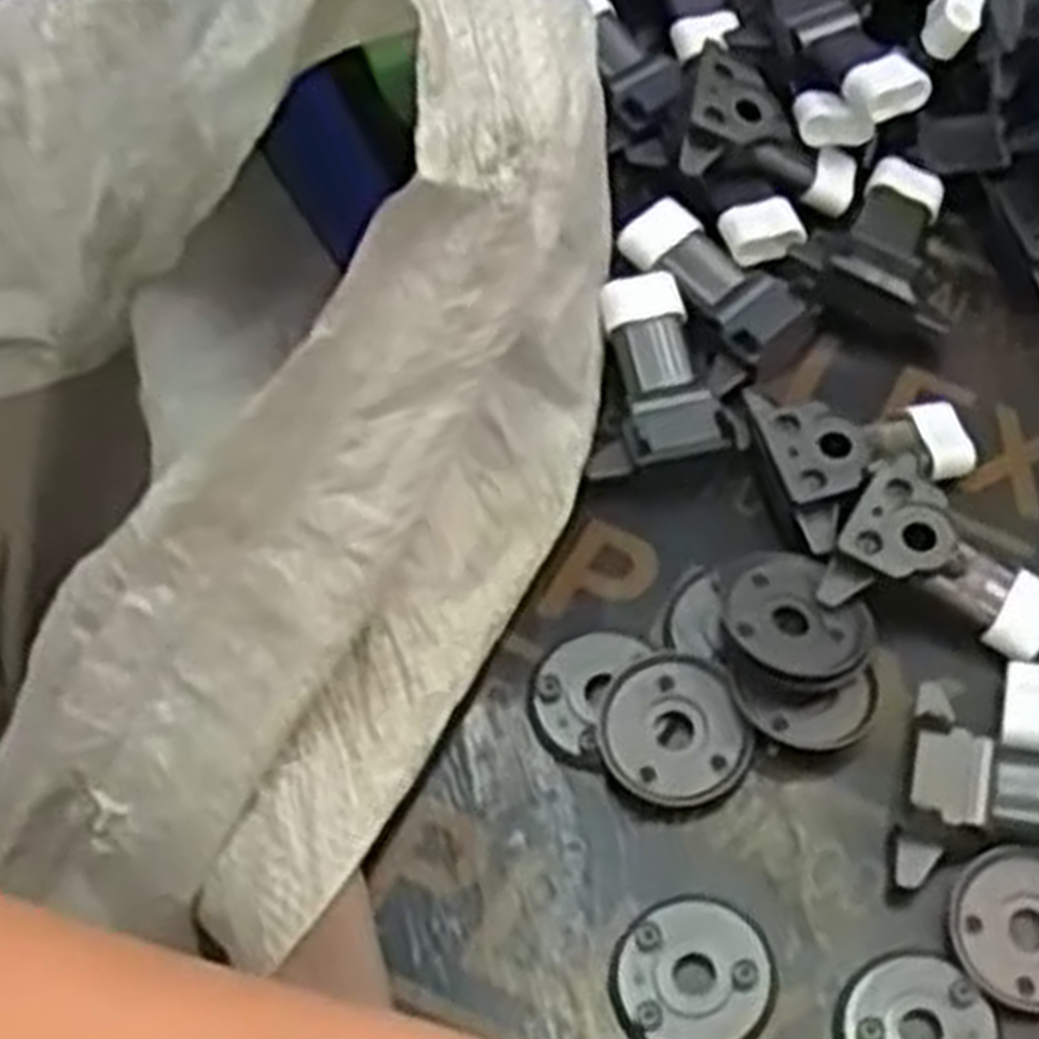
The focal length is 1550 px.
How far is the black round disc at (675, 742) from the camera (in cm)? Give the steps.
Edges: (672, 652), (672, 813)
Actual size: about 4.4 cm
Size in pixels = 813 - 652 = 161 px
Distance = focal length * actual size / size in pixels = 1550 * 4.4 / 161 = 42.4 cm
